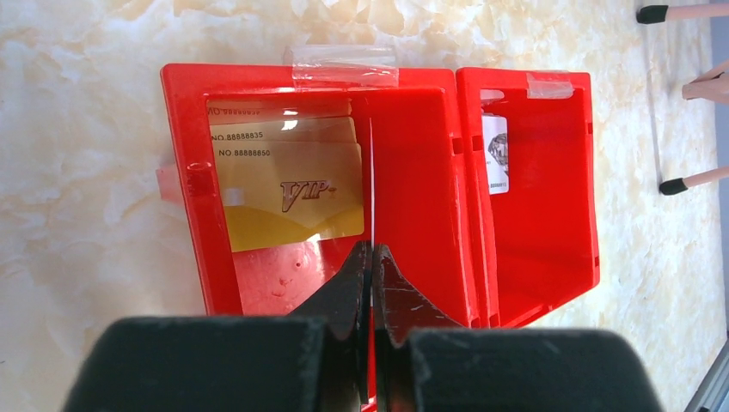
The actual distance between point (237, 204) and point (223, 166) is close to 2.0cm.
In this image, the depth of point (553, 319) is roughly 36.5cm.
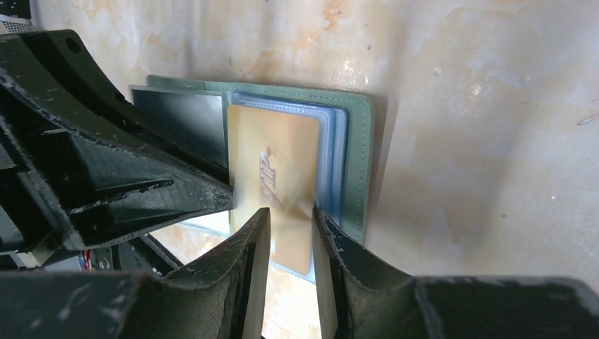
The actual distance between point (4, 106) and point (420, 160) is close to 17.0cm.
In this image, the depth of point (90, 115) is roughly 14.0cm.
